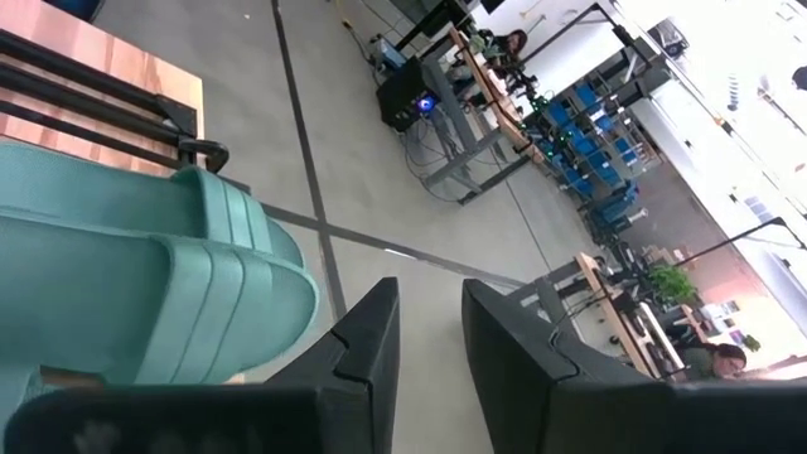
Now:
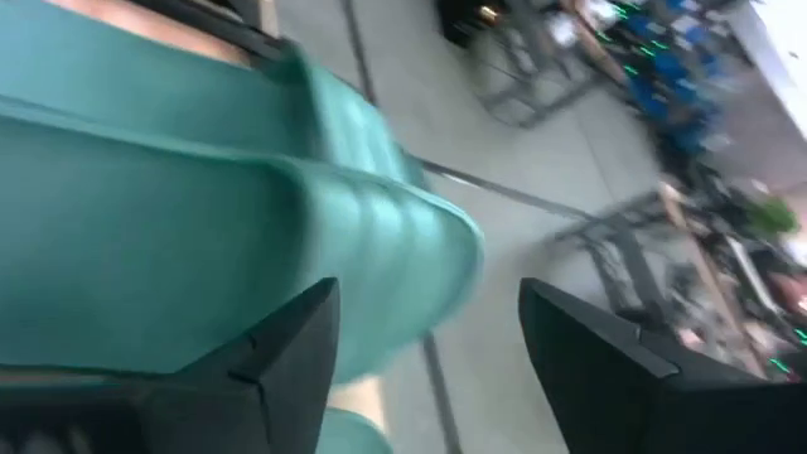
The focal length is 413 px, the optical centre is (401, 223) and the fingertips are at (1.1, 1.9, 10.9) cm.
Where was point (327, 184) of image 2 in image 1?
[189, 251]
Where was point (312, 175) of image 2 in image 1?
[182, 249]
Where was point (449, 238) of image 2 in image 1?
[290, 288]
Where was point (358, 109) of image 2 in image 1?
[241, 203]
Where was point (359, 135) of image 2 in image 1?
[236, 221]
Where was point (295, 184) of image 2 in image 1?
[169, 251]
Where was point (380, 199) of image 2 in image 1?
[228, 260]
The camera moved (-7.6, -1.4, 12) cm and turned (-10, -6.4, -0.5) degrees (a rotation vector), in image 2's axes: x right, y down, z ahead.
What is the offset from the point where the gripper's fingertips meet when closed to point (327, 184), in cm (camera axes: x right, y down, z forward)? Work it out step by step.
In image 1: (189, 251)
Lens distortion: small
Corrected for the turn = (189, 251) rotated by (10, 6.4, 0.5) degrees = (244, 177)
Shift in x = 244 - 327 = -83 px
Pixels from centre = 244 - 401 = -157 px
Depth = (focal length × move right - pixels from centre × move ahead) / shift = (413 × (-7.6) - (-157) × 12) / (-83) = (-3138.8 - (-1884)) / (-83) = -1254.8 / (-83) = 15.1 cm
Right of the camera = (x - centre x) × depth / focal length = (327 - 401) × 15.1 / 413 = -2.7 cm
Down from the camera = (y - centre y) × depth / focal length = (184 - 223) × 15.1 / 413 = -1.4 cm
From the fingertips = (right, down, depth) - fingertips = (-2.7, -1.4, 15.1) - (1.1, 1.9, 10.9) = (-3.8, -3.3, 4.2) cm
Is that point where the fingertips would close? no
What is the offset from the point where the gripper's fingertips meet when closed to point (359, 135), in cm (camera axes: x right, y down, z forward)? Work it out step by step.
In image 1: (236, 221)
Lens distortion: small
Corrected for the turn = (236, 221) rotated by (10, 6.4, 0.5) degrees = (286, 148)
Shift in x = 286 - 359 = -73 px
Pixels from centre = 286 - 401 = -115 px
Depth = (focal length × move right - pixels from centre × move ahead) / shift = (413 × (-7.6) - (-115) × 12) / (-73) = (-3138.8 - (-1380)) / (-73) = -1758.8 / (-73) = 24.1 cm
Right of the camera = (x - centre x) × depth / focal length = (359 - 401) × 24.1 / 413 = -2.5 cm
Down from the camera = (y - centre y) × depth / focal length = (135 - 223) × 24.1 / 413 = -5.1 cm
From the fingertips = (right, down, depth) - fingertips = (-2.5, -5.1, 24.1) - (1.1, 1.9, 10.9) = (-3.6, -7.0, 13.2) cm
Is that point where the fingertips would close? no
